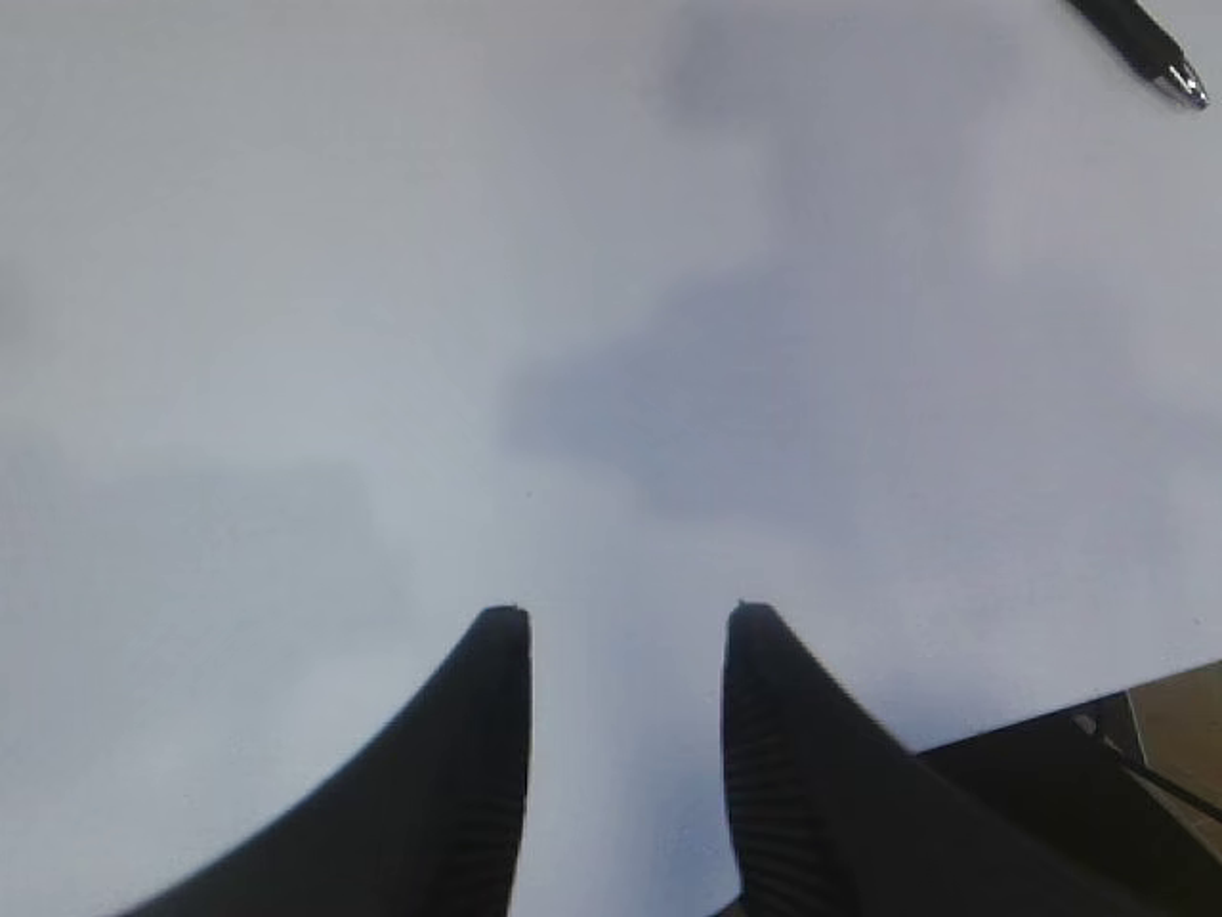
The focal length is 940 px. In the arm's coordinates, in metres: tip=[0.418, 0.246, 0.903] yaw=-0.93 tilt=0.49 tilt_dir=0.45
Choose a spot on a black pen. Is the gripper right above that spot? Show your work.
Black pen: pixel (1152, 52)
Going straight down, the gripper lands at: (573, 603)
Gap right in the image ≈ 0.162 m
Gap up in the image ≈ 0.157 m
Image right, in the arm's axes = (cos(yaw), sin(yaw)) = (cos(-0.93), sin(-0.93)) = (0.598, -0.802)
Image up, in the arm's axes = (-sin(yaw), cos(yaw)) = (0.802, 0.598)
Move = gap right × image right + gap up × image up = 0.162 × (0.598, -0.802) + 0.157 × (0.802, 0.598) = (0.223, -0.036) m
New position = tip + move = (0.418, 0.246) + (0.223, -0.036) = (0.641, 0.210) m
Length of the move = √(0.223² + (-0.036)²) = 0.226 m
Lined up (within 0.02 m)? 0.226 ≥ 0.02, so no
